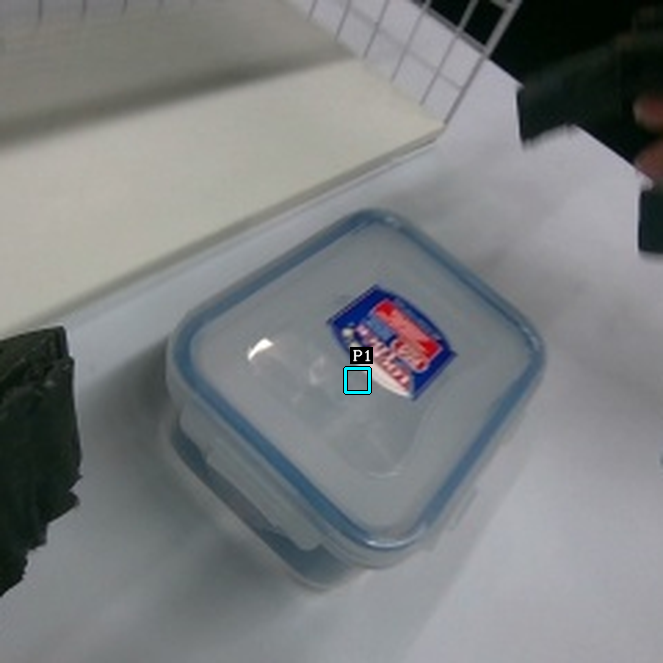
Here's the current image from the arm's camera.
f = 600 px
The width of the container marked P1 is 9 centimetres.
